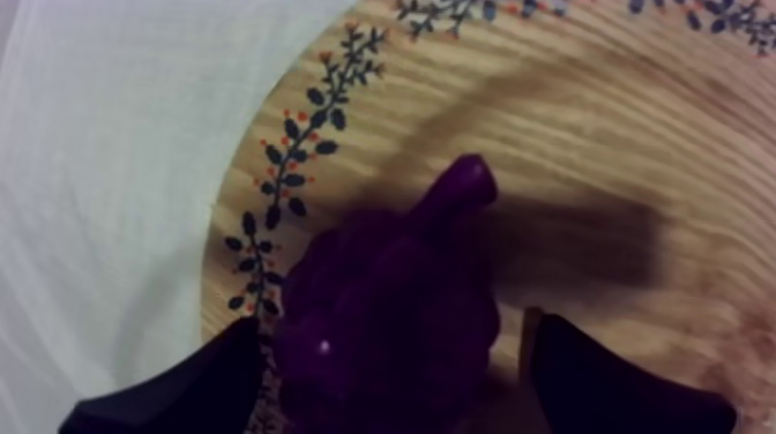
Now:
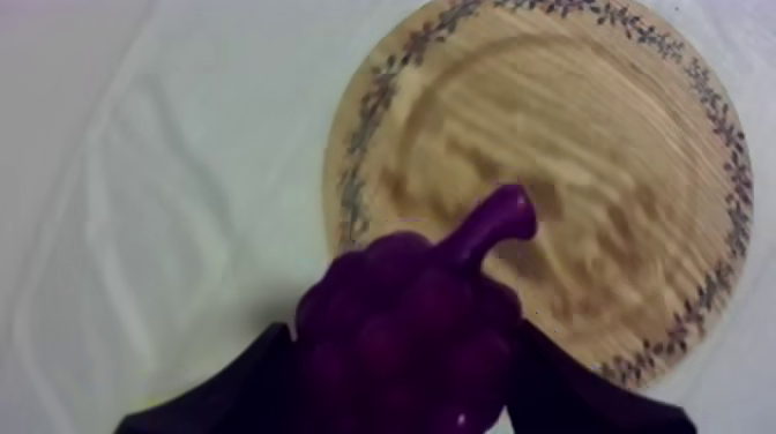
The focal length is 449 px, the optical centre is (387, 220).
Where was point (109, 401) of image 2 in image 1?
out of view
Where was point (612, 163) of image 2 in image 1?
[707, 301]
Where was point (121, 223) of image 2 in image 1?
out of view
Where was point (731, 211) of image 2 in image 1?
out of view
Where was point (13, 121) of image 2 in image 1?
out of view
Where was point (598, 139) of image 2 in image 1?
[681, 268]
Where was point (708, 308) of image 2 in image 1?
out of view
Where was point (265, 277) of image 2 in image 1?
out of view
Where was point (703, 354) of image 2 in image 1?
out of view
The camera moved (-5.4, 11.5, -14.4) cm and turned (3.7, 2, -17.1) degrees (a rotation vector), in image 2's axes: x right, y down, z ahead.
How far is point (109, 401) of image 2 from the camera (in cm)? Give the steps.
Match in image 1: out of view, so can't triangulate
Depth by eye ≈ 39.1 cm
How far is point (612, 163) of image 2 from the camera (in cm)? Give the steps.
Match in image 1: (707, 301)
Lens distortion: too large to triangulate
Depth by eye ≈ 28.3 cm
